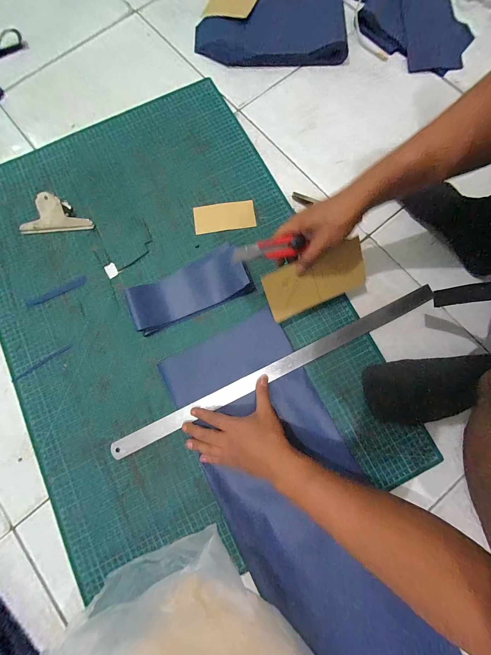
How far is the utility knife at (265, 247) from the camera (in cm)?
36.6
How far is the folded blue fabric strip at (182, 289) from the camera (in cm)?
45.6
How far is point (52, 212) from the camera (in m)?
0.46
